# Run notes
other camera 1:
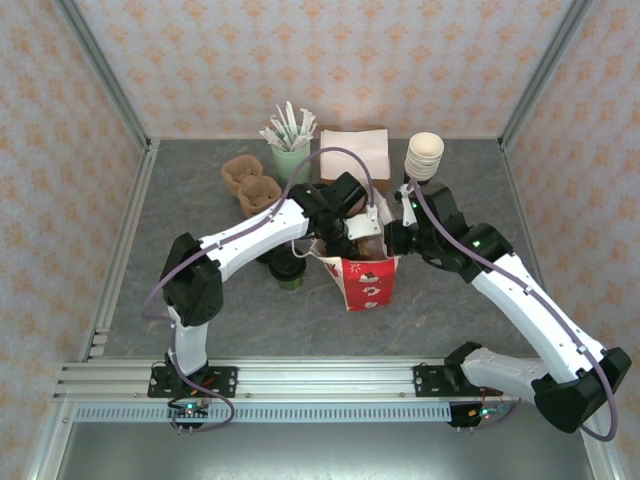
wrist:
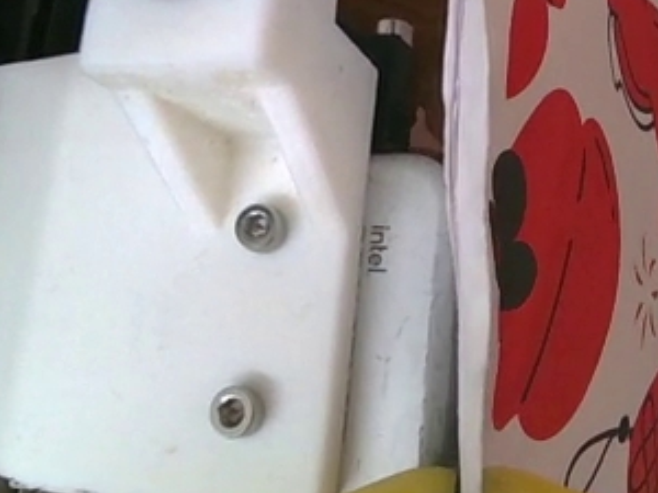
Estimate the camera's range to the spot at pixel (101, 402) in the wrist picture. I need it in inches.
4.0
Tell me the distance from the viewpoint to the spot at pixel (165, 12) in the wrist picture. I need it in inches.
3.3
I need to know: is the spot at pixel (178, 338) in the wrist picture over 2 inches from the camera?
yes
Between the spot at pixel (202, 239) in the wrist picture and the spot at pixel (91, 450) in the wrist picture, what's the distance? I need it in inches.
1.0
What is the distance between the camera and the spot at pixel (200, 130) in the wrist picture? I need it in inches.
3.8
